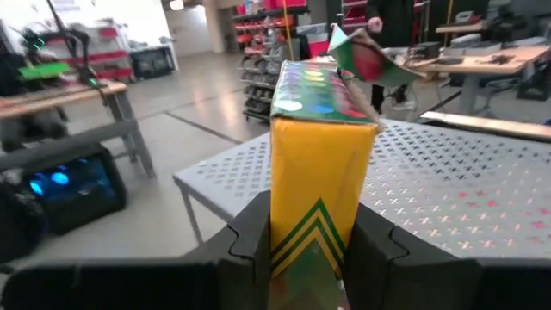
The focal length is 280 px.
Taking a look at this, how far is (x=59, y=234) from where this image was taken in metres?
1.885

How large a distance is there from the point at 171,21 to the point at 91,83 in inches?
158.99

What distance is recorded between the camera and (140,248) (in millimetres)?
1671

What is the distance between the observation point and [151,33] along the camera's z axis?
545.0 cm

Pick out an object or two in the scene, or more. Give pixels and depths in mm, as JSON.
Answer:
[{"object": "yellow packet", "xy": [318, 164], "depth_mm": 68}]

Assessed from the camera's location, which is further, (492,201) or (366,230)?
(492,201)

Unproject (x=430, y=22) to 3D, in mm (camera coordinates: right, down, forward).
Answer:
(2184, -1920, 3936)

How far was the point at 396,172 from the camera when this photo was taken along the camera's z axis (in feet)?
0.720

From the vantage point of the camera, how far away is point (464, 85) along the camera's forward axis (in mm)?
1861

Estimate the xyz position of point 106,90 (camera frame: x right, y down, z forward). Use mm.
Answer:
(-1298, -505, 2094)

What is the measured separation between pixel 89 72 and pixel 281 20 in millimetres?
1731

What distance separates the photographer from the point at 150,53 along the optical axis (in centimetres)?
559.1

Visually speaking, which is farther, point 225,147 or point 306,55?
point 225,147

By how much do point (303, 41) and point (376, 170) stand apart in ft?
8.043

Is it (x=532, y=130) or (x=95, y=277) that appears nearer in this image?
(x=95, y=277)

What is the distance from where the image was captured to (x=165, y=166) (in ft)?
8.693

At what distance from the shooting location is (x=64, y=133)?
262.0cm

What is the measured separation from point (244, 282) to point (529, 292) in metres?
0.044
